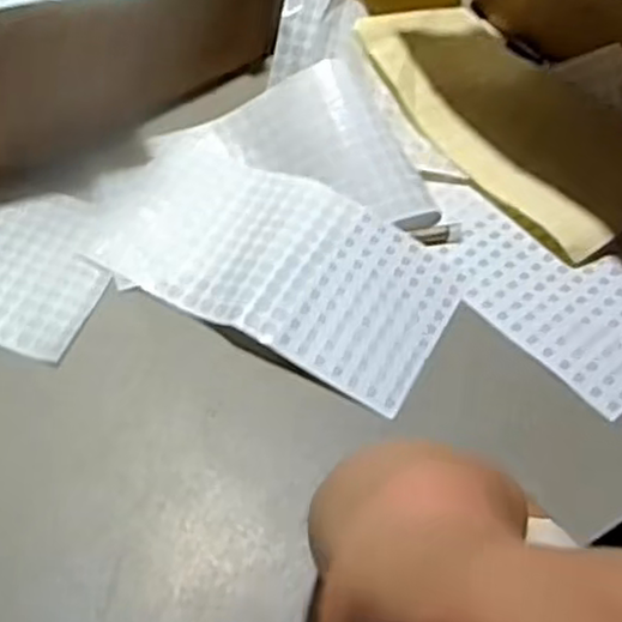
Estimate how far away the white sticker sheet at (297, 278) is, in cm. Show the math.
Edges: (120, 199), (427, 359)
Physical span ~ 21.8 cm
Span in the image = sqrt((427 - 120)**2 + (359 - 199)**2) = 346 px
Focal length ~ 840 px
Distance from the camera = focal length * physical span / span in the image = 840 * 21.8 / 346 = 52.9 cm
